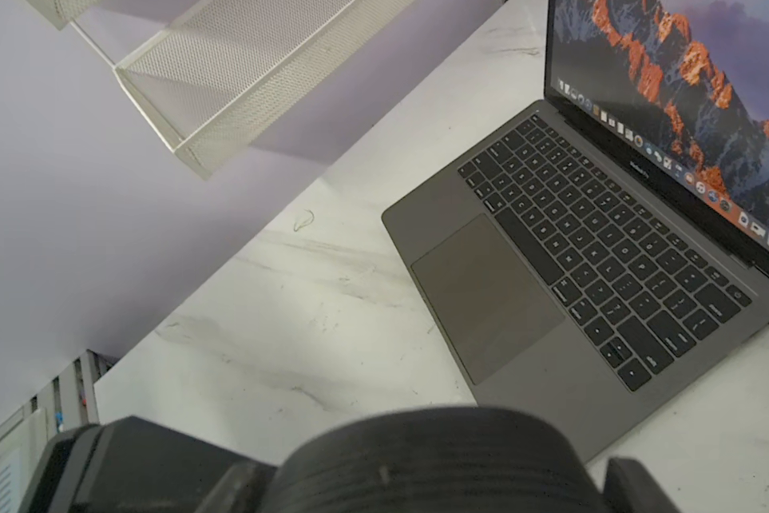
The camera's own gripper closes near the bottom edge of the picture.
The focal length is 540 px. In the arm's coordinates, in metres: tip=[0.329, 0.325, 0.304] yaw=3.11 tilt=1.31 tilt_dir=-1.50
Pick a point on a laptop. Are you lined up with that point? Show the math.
Laptop: at (611, 242)
Where the gripper would land if lowered straight down: (432, 492)
Error right in the image ~ 0.049 m
Error up in the image ~ 0.259 m
Image right, in the arm's axes = (cos(yaw), sin(yaw)) = (cos(3.11), sin(3.11)) = (-1.000, 0.032)
Image up, in the arm's axes = (-sin(yaw), cos(yaw)) = (-0.032, -1.000)
Move = error right * image right + error up * image up = 0.049 * (-1.000, 0.032) + 0.259 * (-0.032, -1.000) = (-0.057, -0.257) m
New position = tip + move = (0.329, 0.325) + (-0.057, -0.257) = (0.272, 0.068) m
Length of the move = sqrt((-0.057)**2 + (-0.257)**2) = 0.263 m
Lined up (within 0.02 m)? 0.263 >= 0.02, so no
